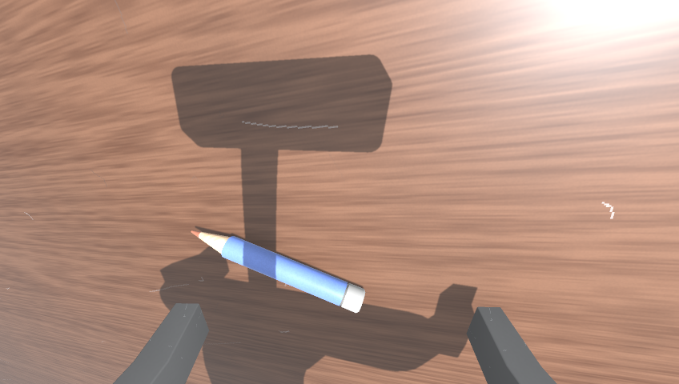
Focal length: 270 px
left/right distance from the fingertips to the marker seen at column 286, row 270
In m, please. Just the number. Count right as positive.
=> -0.025
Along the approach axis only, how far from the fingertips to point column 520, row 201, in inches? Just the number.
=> 0.5
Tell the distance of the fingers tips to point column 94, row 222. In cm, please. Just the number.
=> 17.7
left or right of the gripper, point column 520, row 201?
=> right
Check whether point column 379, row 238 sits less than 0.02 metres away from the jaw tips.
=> no
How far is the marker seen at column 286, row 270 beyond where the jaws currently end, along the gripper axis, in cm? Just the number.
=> 2.7
